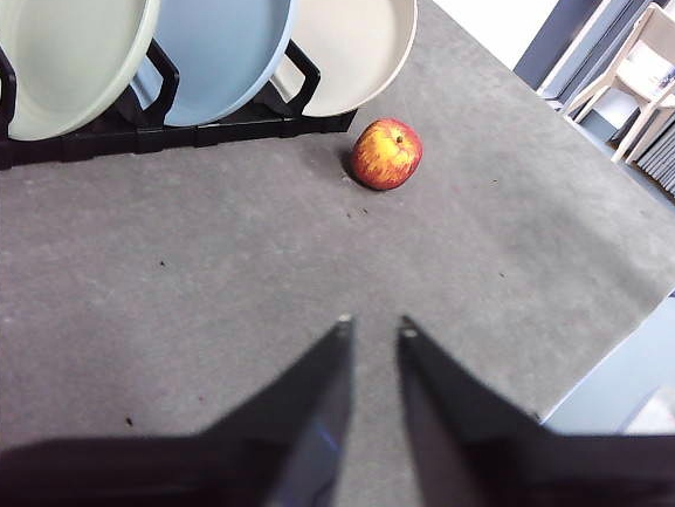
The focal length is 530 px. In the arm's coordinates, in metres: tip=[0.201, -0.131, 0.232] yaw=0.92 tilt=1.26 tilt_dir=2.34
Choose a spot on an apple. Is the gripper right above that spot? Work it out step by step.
Apple: pixel (386, 153)
Going straight down, the gripper lands: below the picture
Offset right in the picture ≈ 0.087 m
Offset up in the picture ≈ 0.381 m
Picture right, in the arm's axes = (cos(yaw), sin(yaw)) = (cos(0.92), sin(0.92)) = (0.606, 0.796)
Picture up, in the arm's axes = (-sin(yaw), cos(yaw)) = (-0.796, 0.606)
Move = offset right × picture right + offset up × picture up = 0.087 × (0.606, 0.796) + 0.381 × (-0.796, 0.606) = (-0.251, 0.300) m
Target = tip + move = (0.201, -0.131) + (-0.251, 0.300) = (-0.050, 0.169) m
Length of the move = √((-0.251)² + 0.300²) = 0.391 m
Lined up (within 0.02 m)? 0.391 ≥ 0.02, so no
